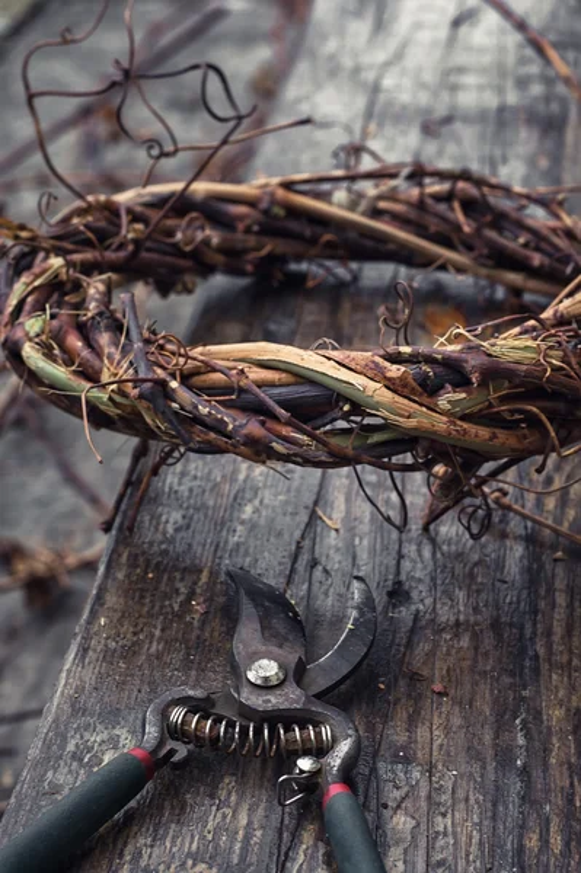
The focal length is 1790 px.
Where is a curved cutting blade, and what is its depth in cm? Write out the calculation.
Location: (345, 645)
Edges: (316, 696), (372, 594)
Apparent span = sqrt((372 - 316)^2 + (696 - 594)^2) = 116 px
Real span: about 3.5 cm
Distance = focal length * real span / apparent span = 1790 * 3.5 / 116 = 54.0 cm
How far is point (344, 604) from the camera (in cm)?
56.8
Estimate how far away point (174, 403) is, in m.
0.542
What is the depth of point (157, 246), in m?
0.680
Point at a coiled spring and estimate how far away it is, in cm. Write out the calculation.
Location: (248, 735)
Edges: (168, 725), (332, 745)
Apparent span = sqrt((332 - 168)^2 + (745 - 725)^2) = 165 px
Real span: about 4.8 cm
Distance = focal length * real span / apparent span = 1790 * 4.8 / 165 = 52.1 cm
